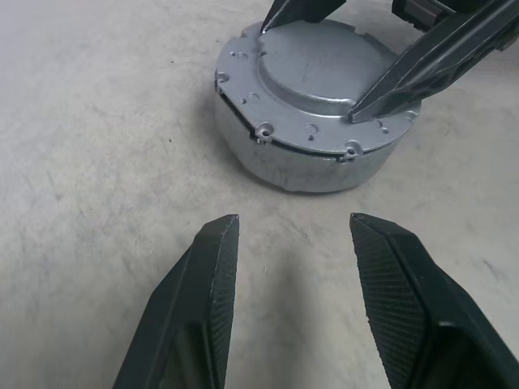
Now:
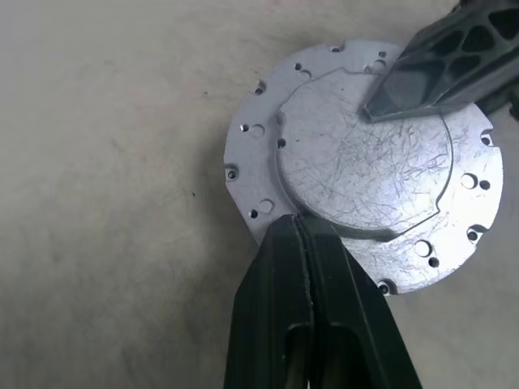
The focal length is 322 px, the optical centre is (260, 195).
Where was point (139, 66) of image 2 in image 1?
[110, 44]
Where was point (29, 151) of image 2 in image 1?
[20, 121]
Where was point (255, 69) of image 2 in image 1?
[215, 38]
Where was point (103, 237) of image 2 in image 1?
[95, 179]
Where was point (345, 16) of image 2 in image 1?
out of view
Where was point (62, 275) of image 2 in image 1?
[64, 210]
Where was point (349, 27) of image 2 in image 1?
out of view
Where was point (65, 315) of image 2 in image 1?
[71, 239]
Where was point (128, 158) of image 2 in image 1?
[109, 118]
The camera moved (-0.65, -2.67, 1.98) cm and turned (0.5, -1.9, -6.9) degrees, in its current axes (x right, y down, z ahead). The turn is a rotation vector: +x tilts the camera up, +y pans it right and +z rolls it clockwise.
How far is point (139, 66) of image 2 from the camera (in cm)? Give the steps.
In image 1: (110, 44)
Lens distortion: small
Corrected for the turn = (110, 44) rotated by (-0.5, 1.9, 6.9) degrees = (142, 33)
Parallax in y = 33 − 66 = -33 px
Pixels from centre = 33 − 195 = -162 px
Depth = (focal length × move down − pixels from centre × move ahead) / parallax = (322 × (-2.67) − (-162) × 1.98) / (-33) = (-859.74 − (-320.76)) / (-33) = -538.98 / (-33) = 16.3 cm
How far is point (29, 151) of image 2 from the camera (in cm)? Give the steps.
In image 1: (20, 121)
Lens distortion: small
Corrected for the turn = (20, 121) rotated by (-0.5, 1.9, 6.9) degrees = (47, 99)
Parallax in y = 99 − 151 = -52 px
Pixels from centre = 99 − 195 = -96 px
Depth = (focal length × move down − pixels from centre × move ahead) / parallax = (322 × (-2.67) − (-96) × 1.98) / (-52) = (-859.74 − (-190.08)) / (-52) = -669.66 / (-52) = 12.9 cm
